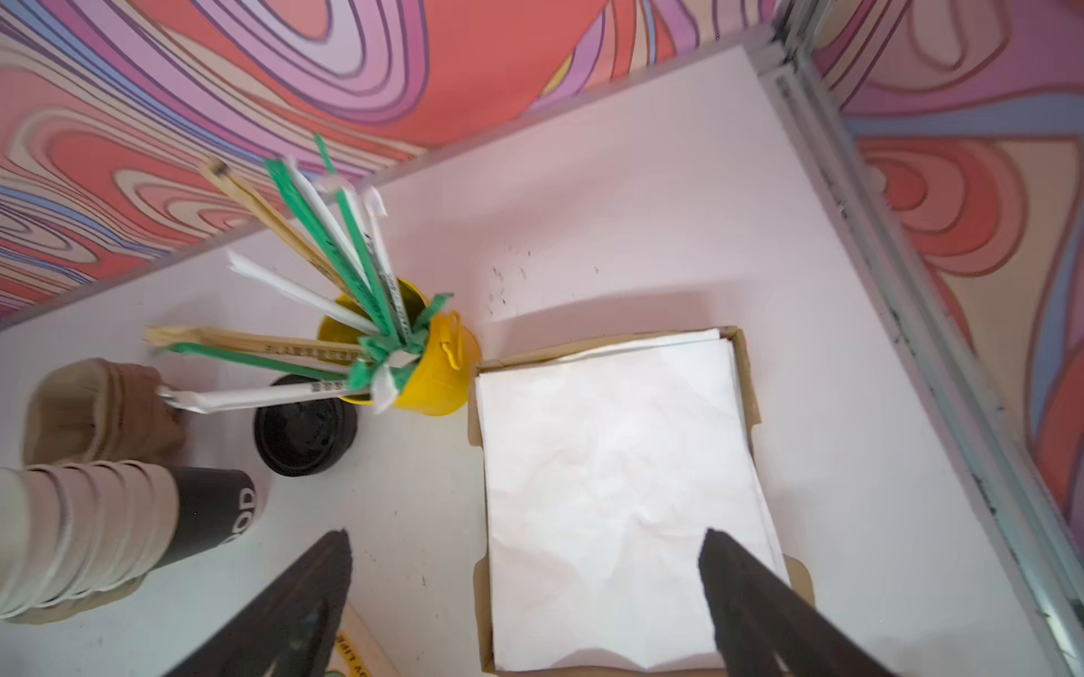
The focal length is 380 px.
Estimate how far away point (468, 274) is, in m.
0.412
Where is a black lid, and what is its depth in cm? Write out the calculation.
Pixel: (302, 433)
Endpoints: (256, 444), (356, 431)
Size in pixels = √((356 − 256)² + (444 − 431)²) = 101 px
Physical size ≈ 9.8 cm
Distance from the camera = focal length × physical size / size in pixels = 380 × 9.8 / 101 = 36.9 cm
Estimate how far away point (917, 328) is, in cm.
32.8
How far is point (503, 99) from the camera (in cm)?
44.9
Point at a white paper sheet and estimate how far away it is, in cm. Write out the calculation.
Pixel: (619, 464)
Endpoints: (488, 518), (763, 500)
Size in pixels = √((763 − 488)² + (518 − 500)²) = 276 px
Physical size ≈ 20.8 cm
Distance from the camera = focal length × physical size / size in pixels = 380 × 20.8 / 276 = 28.6 cm
